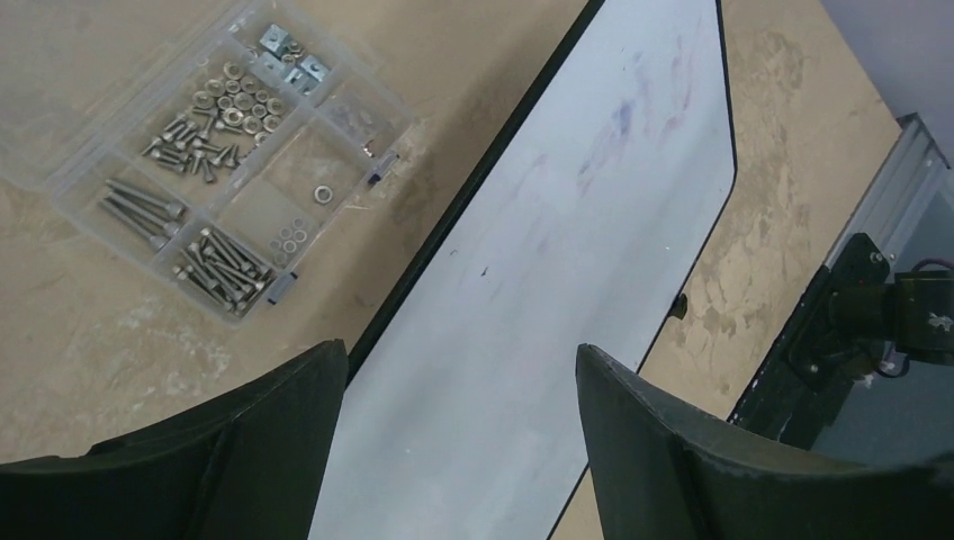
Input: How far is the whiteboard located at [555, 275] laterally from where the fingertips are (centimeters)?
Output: right by 5.0 cm
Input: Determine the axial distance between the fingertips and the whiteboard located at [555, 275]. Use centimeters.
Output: around 10.8 cm
